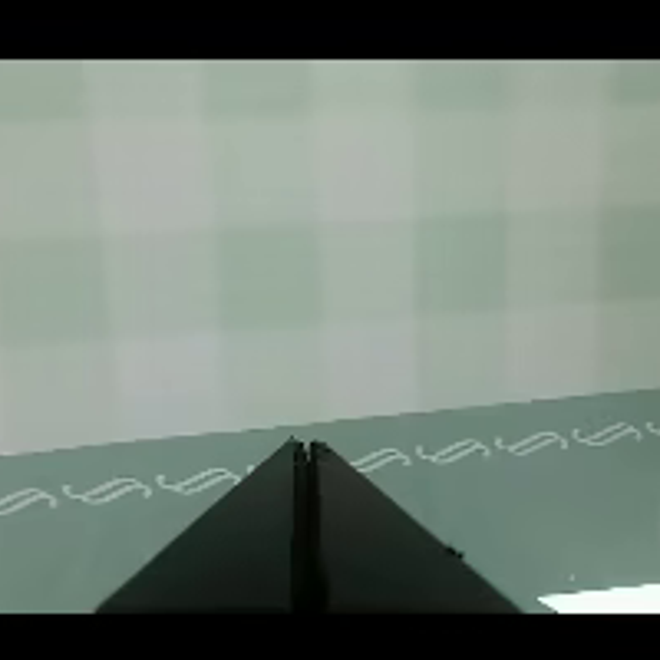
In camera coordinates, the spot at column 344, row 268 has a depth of 30.4 cm.
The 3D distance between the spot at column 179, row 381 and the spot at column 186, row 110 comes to 9.8 cm.
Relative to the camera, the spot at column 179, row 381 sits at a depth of 29.7 cm.
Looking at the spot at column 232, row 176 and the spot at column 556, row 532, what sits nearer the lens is the spot at column 232, row 176.
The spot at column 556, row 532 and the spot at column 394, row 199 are 16.0 cm apart.
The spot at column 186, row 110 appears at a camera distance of 28.3 cm.
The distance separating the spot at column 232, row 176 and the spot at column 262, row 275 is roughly 3.8 cm.
